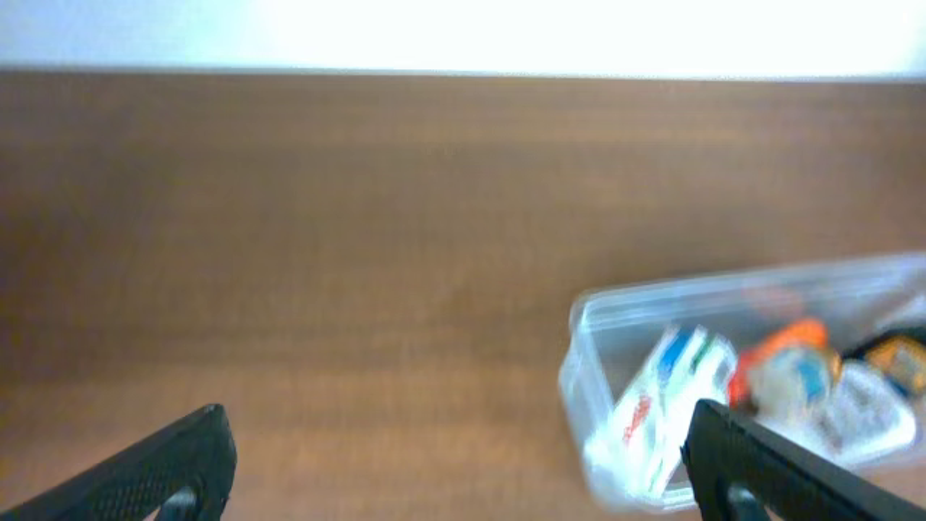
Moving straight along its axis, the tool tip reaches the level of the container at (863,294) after twenty-six centimetres.
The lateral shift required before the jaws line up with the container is thirty-two centimetres right.
